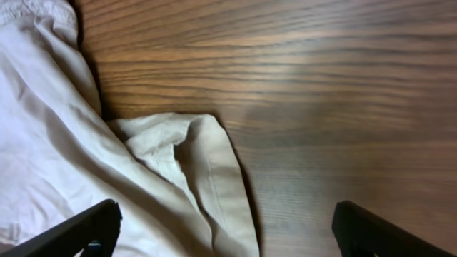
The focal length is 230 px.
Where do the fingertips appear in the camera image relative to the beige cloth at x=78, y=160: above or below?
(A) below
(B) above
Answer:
(A)
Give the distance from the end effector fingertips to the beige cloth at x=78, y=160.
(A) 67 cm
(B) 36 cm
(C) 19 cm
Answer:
(C)
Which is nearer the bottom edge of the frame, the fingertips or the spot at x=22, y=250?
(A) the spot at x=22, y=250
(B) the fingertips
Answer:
(A)
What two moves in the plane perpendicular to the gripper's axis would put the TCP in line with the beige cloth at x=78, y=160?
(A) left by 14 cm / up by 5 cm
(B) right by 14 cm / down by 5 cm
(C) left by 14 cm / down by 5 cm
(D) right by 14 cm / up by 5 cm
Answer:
(C)
